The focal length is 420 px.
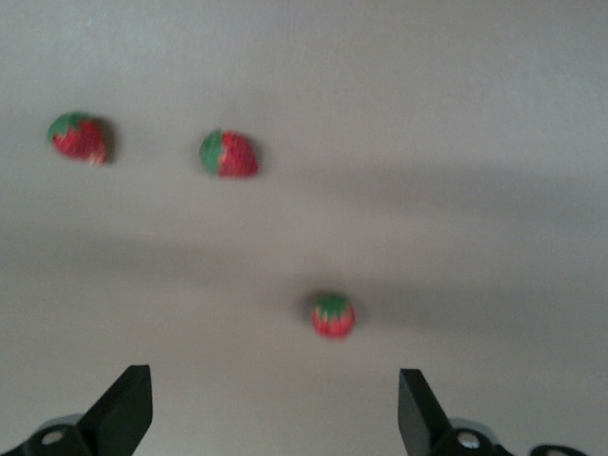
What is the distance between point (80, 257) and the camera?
0.32 meters

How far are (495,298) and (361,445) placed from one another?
0.17 m

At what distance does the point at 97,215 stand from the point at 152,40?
0.13 m

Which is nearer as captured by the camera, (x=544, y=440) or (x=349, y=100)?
(x=349, y=100)

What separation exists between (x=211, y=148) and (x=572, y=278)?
0.28m

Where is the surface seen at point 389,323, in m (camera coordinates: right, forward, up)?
(0.066, 0.325, -0.073)

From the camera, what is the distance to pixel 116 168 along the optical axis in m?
0.30

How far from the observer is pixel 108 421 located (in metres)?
0.12

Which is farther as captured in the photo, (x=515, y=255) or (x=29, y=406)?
(x=29, y=406)

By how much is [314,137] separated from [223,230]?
0.310 ft

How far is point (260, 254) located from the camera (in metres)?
0.31

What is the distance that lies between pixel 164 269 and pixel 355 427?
206mm

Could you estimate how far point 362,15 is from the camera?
0.862 ft

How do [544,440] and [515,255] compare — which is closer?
[515,255]

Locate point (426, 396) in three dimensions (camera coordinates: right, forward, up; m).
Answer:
(0.037, 0.126, -0.051)

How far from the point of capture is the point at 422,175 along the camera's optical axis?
0.955 ft

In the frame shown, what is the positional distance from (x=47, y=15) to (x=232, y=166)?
0.512 feet

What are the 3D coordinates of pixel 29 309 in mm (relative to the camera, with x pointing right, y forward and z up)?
(-217, 332, -65)

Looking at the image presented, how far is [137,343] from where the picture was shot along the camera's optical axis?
33.8cm

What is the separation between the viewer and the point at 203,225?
307 millimetres

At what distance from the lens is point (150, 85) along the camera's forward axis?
27.9 centimetres

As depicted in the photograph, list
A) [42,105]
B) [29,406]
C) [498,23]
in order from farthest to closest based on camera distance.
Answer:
[29,406], [42,105], [498,23]

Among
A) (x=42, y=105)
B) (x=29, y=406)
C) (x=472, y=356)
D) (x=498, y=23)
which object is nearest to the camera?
(x=498, y=23)
